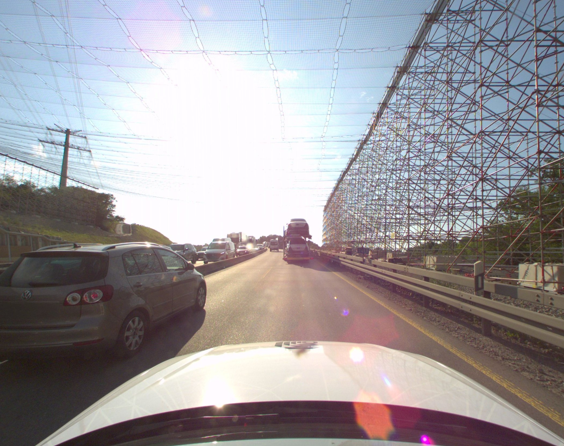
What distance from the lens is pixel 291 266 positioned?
18040 millimetres

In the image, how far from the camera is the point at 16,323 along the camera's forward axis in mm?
2442

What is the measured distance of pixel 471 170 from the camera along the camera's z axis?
13.3 meters

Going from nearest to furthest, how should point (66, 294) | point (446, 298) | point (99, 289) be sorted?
point (66, 294), point (99, 289), point (446, 298)

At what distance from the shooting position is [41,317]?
2525mm

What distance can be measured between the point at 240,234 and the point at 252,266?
3119cm

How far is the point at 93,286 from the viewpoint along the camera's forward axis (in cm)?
310

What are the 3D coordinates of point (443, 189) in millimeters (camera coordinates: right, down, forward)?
(13071, -2710, 20820)

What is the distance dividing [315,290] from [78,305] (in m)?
6.66

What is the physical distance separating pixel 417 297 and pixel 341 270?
315 inches

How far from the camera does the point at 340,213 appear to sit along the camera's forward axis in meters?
54.6

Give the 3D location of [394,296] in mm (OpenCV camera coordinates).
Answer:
(3199, 2057, 7172)

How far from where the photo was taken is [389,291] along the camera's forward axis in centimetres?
794

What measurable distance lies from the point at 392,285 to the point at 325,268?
26.4 ft

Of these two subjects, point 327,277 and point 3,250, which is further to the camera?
point 327,277

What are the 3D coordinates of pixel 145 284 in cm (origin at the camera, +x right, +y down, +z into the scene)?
(-208, 94, 407)

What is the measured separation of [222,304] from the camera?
6.65 metres

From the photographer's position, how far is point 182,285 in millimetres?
5215

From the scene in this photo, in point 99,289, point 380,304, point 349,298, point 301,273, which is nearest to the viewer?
point 99,289

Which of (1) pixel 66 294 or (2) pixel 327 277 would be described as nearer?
(1) pixel 66 294

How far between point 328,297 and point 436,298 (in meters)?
2.90

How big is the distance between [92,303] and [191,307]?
108 inches

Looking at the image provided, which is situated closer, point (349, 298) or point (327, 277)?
point (349, 298)
